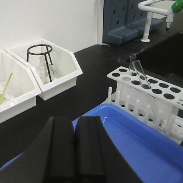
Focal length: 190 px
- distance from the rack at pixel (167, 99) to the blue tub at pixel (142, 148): 12 cm.
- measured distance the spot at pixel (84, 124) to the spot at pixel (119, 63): 72 cm.
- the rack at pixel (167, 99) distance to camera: 46 cm.
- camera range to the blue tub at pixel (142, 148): 47 cm.
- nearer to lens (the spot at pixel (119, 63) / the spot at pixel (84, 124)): The spot at pixel (84, 124).
